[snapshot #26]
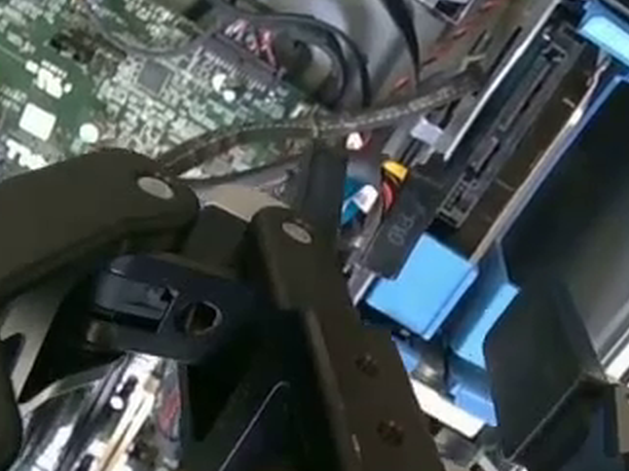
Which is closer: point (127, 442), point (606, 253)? Point (606, 253)
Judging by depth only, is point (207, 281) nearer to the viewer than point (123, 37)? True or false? True
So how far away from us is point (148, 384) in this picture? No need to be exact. 388 millimeters
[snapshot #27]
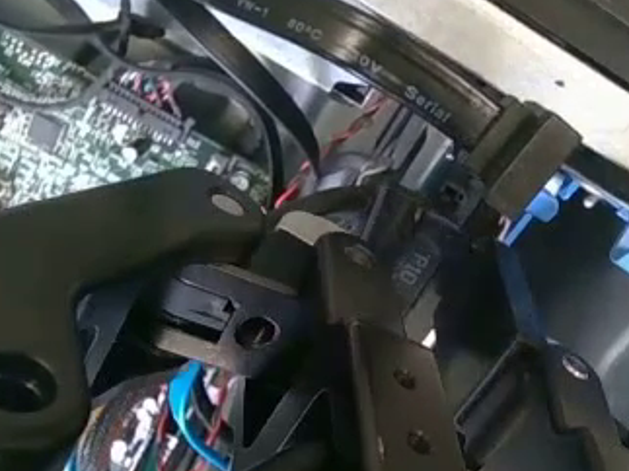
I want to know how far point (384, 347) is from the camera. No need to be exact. 97 millimeters
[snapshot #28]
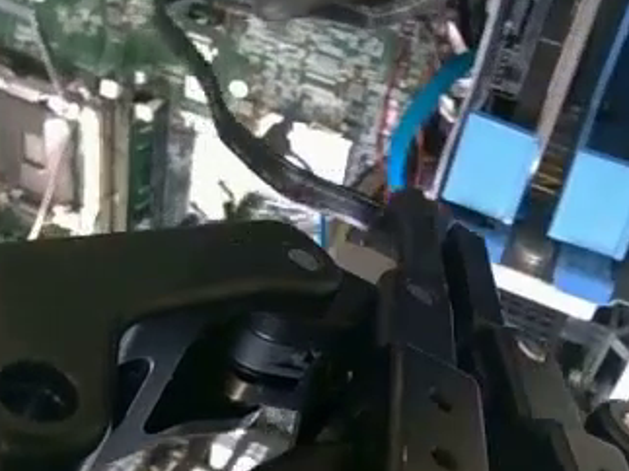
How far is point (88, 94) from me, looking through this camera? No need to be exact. 419 millimeters
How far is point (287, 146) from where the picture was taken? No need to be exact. 380 millimeters
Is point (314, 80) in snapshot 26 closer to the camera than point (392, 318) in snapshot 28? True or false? False
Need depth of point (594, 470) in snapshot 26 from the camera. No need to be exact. 108 millimeters
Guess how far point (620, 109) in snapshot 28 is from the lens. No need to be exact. 314 millimeters
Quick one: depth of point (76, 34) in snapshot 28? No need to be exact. 406 millimeters
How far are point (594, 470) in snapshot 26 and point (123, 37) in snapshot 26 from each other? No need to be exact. 290 millimeters
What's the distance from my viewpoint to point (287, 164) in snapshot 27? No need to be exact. 264 millimeters
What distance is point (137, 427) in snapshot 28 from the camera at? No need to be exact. 97 millimeters
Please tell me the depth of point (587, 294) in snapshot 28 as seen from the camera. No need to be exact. 204 millimeters
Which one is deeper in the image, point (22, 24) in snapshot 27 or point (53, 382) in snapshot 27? Point (22, 24) in snapshot 27
